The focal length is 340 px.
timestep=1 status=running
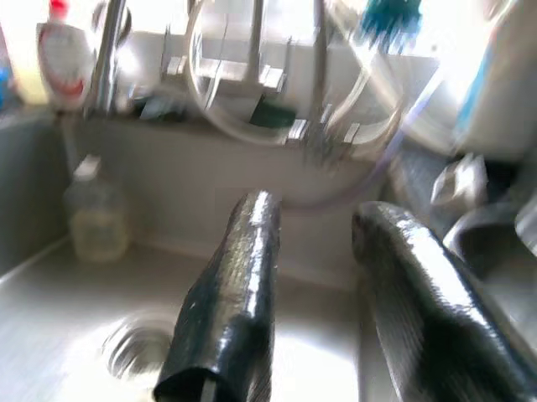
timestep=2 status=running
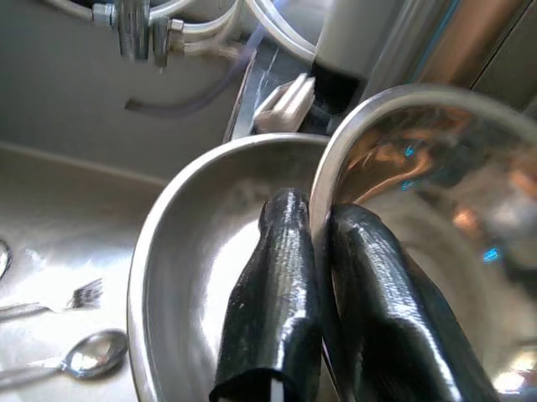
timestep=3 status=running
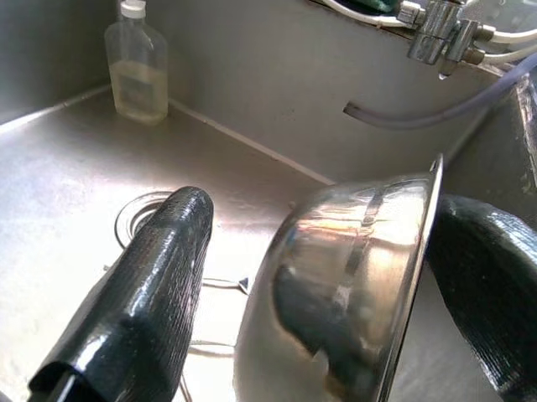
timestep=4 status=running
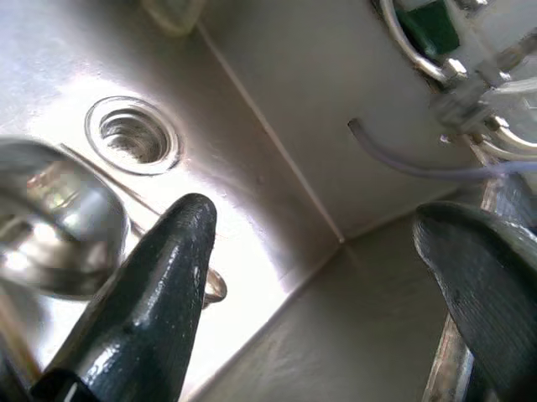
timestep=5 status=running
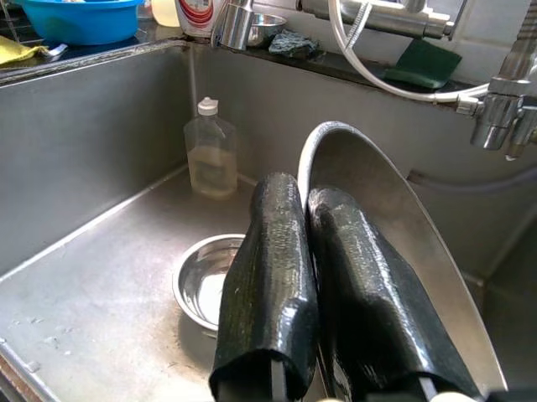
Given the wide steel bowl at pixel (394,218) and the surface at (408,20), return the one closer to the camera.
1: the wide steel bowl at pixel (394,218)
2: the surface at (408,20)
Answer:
1
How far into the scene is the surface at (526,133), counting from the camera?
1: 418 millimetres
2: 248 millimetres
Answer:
2
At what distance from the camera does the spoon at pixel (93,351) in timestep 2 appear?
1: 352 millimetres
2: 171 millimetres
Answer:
1
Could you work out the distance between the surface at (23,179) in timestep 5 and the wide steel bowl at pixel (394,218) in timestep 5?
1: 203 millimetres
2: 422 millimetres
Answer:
2
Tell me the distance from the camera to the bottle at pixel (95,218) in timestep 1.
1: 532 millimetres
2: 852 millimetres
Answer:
1
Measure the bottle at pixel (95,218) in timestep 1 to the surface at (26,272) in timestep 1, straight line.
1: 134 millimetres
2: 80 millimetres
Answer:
1
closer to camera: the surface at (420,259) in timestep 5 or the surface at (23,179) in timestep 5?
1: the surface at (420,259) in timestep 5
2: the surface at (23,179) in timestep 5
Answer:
1
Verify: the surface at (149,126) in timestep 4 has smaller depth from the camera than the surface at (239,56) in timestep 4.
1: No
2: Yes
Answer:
2
